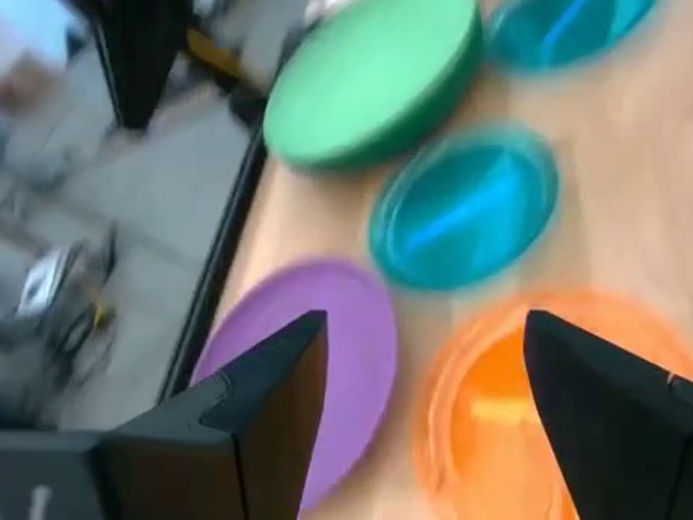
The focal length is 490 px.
What's the camera depth reading for the orange plate at (486, 466)?
~27.7 centimetres
In the real world, how wide is the cyan-blue plate at (466, 204)?
~15.8 centimetres
Quick check: how far is the cyan-blue plate at (466, 204) from the orange plate at (486, 466)?
~19.6 centimetres
